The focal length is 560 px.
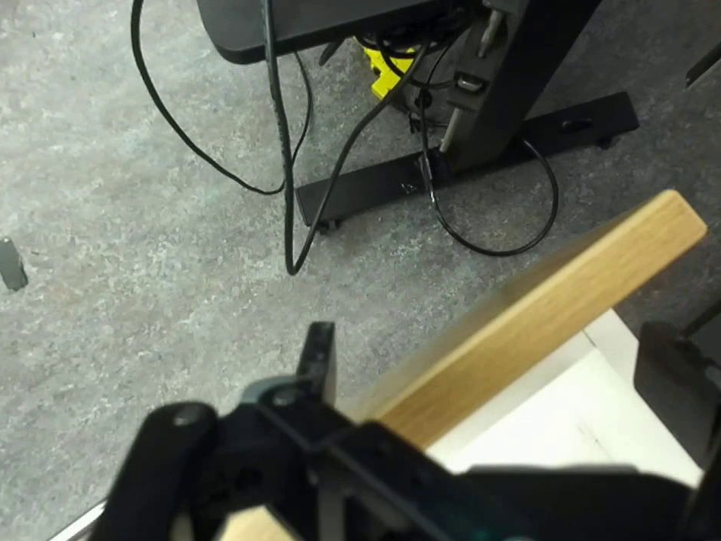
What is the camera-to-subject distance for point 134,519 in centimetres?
8.5

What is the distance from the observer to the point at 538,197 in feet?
3.33

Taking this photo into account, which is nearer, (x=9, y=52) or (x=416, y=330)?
(x=416, y=330)

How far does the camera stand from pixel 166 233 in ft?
3.43

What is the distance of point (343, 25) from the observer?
0.29 m

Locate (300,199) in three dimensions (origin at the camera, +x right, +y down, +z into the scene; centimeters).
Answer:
(-10.4, -12.3, 97.0)

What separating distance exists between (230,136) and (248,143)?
0.04m

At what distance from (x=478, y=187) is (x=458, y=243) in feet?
0.36

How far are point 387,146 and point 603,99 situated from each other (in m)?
0.39

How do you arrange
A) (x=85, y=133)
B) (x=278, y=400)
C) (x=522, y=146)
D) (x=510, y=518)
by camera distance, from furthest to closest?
(x=85, y=133)
(x=522, y=146)
(x=278, y=400)
(x=510, y=518)

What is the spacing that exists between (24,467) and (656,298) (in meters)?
1.15

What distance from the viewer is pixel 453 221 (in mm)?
1016

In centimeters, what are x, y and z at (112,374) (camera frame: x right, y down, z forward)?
(-44.1, 18.5, 101.0)

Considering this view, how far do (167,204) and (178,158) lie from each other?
9.2 centimetres

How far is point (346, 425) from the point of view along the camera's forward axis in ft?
0.34

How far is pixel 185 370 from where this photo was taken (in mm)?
1006

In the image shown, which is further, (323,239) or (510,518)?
(323,239)

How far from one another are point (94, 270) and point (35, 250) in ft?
0.39

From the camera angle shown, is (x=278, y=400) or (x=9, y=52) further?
(x=9, y=52)

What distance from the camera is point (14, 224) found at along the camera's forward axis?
3.479ft

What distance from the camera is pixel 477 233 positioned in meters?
1.01

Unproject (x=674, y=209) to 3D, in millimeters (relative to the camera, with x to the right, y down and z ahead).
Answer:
(93, -18, 163)

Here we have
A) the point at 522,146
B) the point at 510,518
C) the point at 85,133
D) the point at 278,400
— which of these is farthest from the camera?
the point at 85,133
